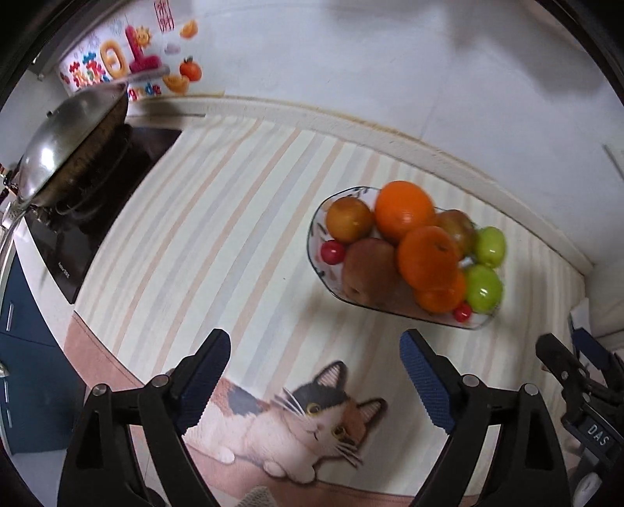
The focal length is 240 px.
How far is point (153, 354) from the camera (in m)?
0.239
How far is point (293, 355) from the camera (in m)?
0.249
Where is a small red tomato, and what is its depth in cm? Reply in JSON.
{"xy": [332, 250], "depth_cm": 25.2}
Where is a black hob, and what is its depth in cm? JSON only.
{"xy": [133, 145], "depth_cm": 36.9}
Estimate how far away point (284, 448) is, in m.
0.208
